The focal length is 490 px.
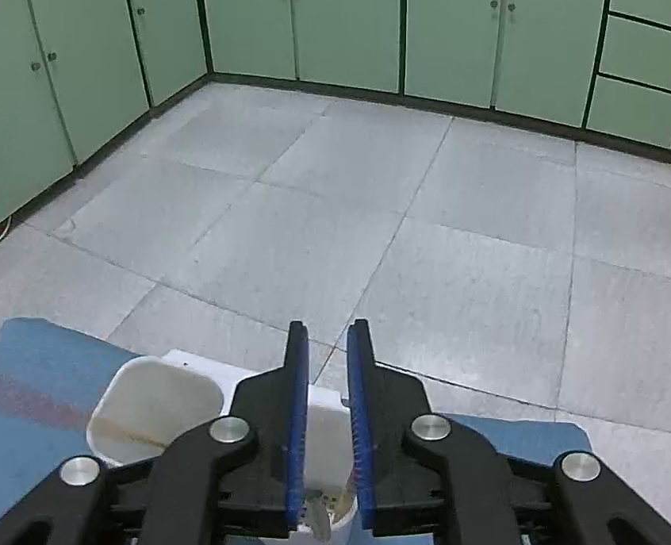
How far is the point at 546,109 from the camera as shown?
161.7cm

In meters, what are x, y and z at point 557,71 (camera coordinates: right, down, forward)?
(0.802, -0.691, 1.497)

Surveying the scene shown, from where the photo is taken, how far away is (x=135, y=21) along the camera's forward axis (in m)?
1.565

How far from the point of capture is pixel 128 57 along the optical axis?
1.608 m

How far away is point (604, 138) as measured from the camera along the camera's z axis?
1.583 m

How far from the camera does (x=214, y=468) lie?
7.2 centimetres

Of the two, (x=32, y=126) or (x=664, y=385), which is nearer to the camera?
(x=664, y=385)

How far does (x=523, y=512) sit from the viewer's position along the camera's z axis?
0.068 meters

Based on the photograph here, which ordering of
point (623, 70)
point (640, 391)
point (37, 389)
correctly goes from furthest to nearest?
1. point (623, 70)
2. point (640, 391)
3. point (37, 389)

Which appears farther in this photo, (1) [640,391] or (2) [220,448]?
(1) [640,391]

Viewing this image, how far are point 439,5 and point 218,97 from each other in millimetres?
1040

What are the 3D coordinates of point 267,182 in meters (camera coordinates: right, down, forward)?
(-0.214, -0.284, 1.510)

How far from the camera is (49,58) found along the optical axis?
126.8cm

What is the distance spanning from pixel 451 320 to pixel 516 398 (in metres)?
0.245

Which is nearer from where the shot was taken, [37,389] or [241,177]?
[37,389]

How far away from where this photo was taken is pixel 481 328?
1.070 meters

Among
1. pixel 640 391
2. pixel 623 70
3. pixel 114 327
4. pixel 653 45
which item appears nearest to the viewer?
pixel 640 391

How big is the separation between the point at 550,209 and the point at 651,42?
0.727 metres

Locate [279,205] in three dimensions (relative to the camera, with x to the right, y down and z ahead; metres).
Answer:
(-0.165, -0.198, 1.423)

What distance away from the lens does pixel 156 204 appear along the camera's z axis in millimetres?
1441

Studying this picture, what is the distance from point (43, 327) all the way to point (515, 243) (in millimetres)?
1148

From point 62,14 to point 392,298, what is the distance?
53.68 inches

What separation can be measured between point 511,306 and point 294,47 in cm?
139.9
